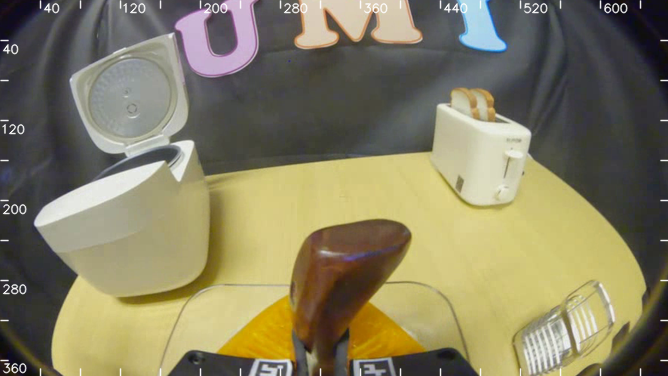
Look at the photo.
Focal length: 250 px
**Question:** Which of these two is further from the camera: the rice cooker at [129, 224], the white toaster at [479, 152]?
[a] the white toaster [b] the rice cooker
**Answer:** a

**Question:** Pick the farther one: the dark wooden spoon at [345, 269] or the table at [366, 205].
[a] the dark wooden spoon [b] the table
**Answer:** b

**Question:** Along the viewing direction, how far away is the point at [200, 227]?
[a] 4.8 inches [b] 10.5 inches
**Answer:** b

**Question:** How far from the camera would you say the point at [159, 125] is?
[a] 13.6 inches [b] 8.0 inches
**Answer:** a

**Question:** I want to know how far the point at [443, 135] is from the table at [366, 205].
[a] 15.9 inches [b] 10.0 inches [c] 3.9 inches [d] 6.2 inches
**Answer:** b

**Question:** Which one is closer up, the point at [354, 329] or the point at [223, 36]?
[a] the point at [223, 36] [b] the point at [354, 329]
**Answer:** b

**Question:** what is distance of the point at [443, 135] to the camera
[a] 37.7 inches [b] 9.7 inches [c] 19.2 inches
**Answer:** c

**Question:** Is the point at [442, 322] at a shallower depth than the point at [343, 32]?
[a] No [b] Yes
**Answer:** b

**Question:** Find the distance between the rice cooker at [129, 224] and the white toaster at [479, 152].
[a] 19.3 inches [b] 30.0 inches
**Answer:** a

